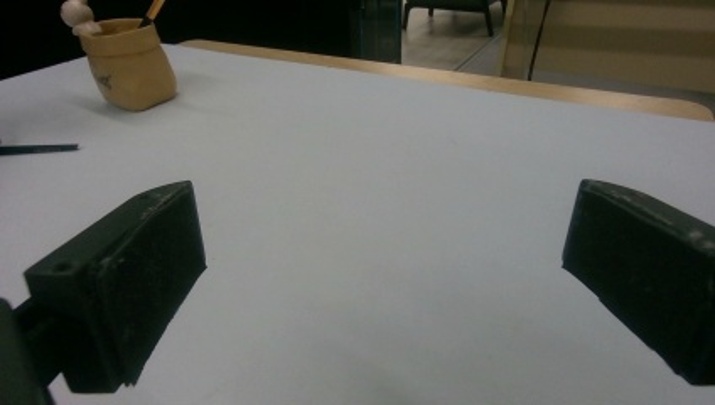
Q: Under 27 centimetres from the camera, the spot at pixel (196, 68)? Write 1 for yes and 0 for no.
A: 0
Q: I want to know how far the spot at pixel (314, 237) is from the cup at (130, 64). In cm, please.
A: 29.2 centimetres
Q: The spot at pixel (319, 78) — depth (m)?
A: 0.441 metres
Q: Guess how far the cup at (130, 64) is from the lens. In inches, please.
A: 14.3 inches
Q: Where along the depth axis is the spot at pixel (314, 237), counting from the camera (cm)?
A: 22.2 centimetres
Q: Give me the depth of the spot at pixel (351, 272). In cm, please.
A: 19.9 centimetres
